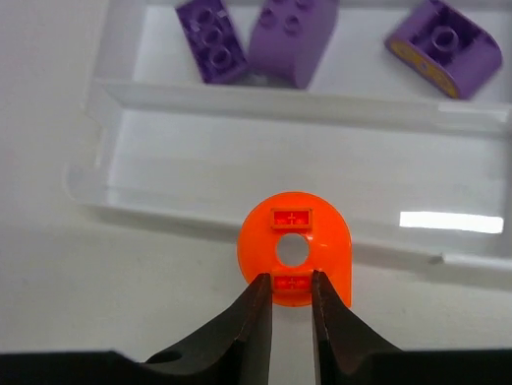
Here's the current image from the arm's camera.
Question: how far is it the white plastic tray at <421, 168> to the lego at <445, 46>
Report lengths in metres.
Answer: 0.069 metres

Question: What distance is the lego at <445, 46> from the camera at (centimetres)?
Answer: 21.6 centimetres

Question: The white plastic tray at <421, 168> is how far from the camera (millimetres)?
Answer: 229 millimetres

